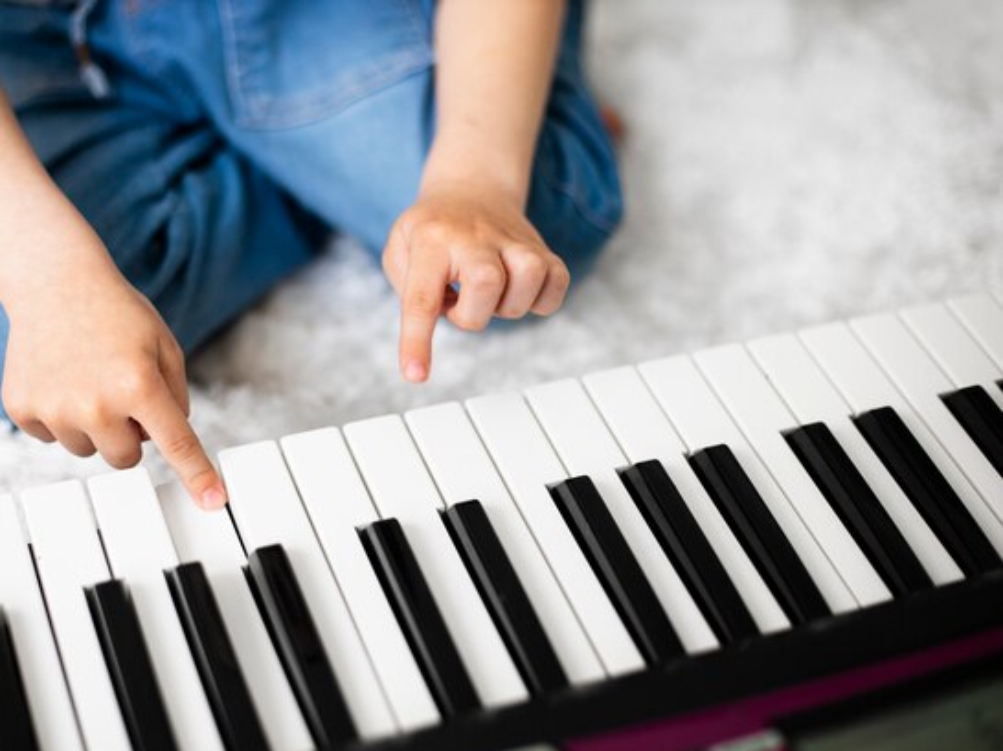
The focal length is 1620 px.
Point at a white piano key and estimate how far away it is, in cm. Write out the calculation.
Position in the image: (355, 568)
Endpoints: (307, 432), (417, 726)
Size in the image = sqrt((417 - 307)**2 + (726 - 432)**2) = 314 px
True size ~ 11.3 cm
Distance = focal length * true size / size in the image = 1620 * 11.3 / 314 = 58.3 cm
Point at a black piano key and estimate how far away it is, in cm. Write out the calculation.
Position in the image: (300, 647)
Endpoints: (261, 548), (338, 742)
Size in the image = sqrt((338 - 261)**2 + (742 - 548)**2) = 209 px
True size ~ 7.2 cm
Distance = focal length * true size / size in the image = 1620 * 7.2 / 209 = 55.8 cm
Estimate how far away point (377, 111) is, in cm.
80.0
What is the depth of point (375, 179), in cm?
80.2
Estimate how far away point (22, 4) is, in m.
0.80
